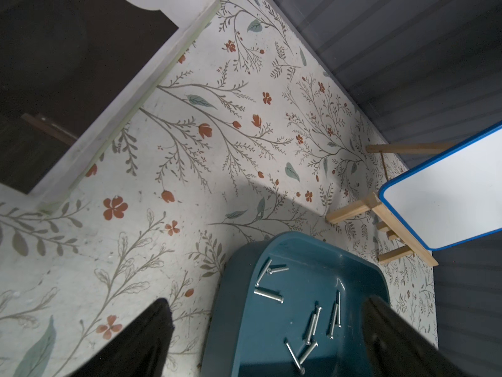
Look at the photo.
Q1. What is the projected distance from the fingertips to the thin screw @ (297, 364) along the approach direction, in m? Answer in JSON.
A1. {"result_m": 0.07}

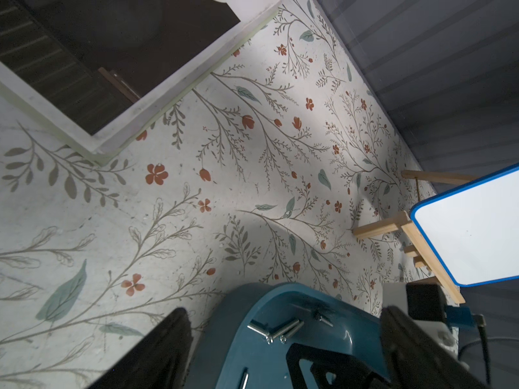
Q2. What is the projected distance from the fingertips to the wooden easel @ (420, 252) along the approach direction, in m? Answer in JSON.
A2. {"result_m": 0.17}

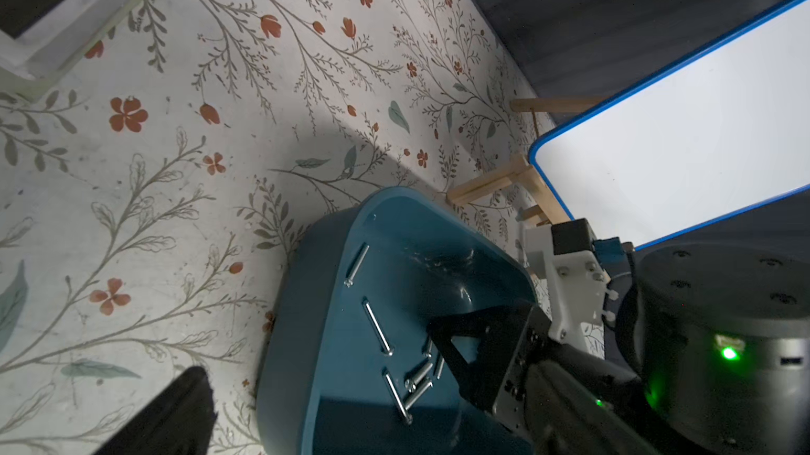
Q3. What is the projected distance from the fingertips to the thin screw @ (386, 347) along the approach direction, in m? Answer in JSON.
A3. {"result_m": 0.12}

